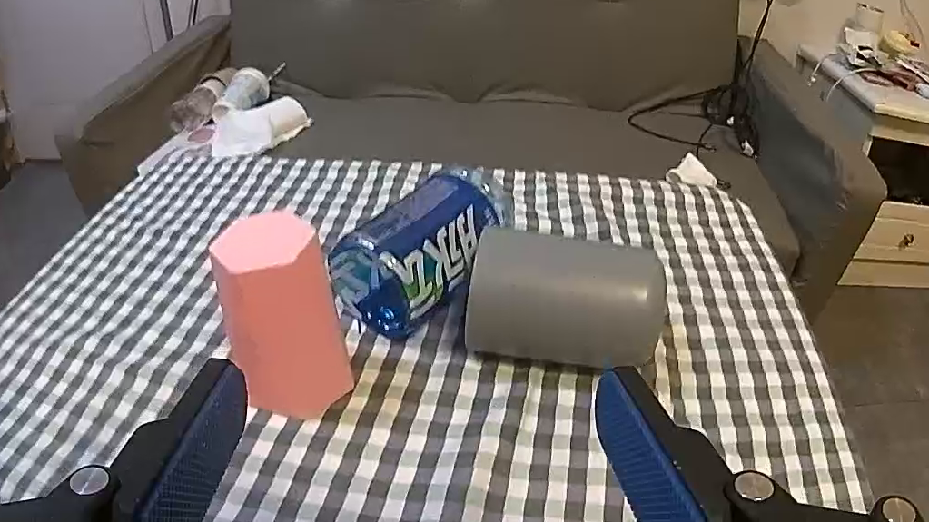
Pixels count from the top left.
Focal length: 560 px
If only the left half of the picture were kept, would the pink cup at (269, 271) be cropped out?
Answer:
no
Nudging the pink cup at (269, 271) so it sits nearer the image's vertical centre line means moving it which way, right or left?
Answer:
right
